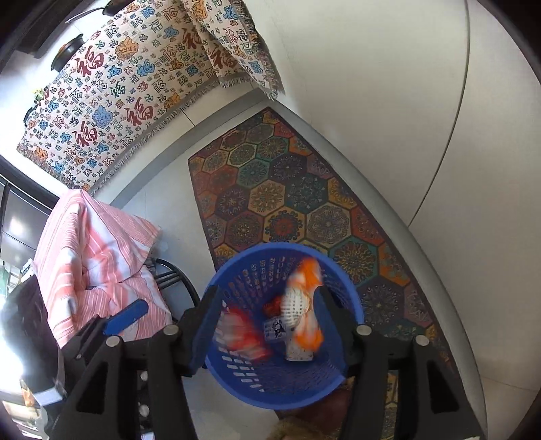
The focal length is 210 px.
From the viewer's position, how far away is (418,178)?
0.272 metres

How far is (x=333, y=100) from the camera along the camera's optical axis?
0.368 metres

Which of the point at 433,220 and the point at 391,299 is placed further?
the point at 391,299

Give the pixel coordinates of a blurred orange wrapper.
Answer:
[304, 305]

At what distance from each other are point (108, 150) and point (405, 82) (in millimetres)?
1053

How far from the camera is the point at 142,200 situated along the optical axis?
948mm

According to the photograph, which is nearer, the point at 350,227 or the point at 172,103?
the point at 350,227

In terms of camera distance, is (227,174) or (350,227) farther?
(227,174)

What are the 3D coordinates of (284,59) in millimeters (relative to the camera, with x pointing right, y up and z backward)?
(50, 445, -400)

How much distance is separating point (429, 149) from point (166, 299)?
81.4 cm

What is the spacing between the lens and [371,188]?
0.532 meters

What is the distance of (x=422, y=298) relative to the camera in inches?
15.16

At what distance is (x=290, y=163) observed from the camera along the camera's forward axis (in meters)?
0.681

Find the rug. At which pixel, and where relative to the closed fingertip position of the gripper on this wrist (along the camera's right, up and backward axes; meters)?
(287, 190), offset (0.067, 0.171, -0.515)

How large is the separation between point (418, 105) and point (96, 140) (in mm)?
1065

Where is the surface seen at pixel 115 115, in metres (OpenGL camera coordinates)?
(-0.619, 0.485, -0.596)

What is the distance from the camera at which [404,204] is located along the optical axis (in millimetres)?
356

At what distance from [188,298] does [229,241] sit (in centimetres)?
23.4

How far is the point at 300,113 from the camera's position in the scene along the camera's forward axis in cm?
58.0
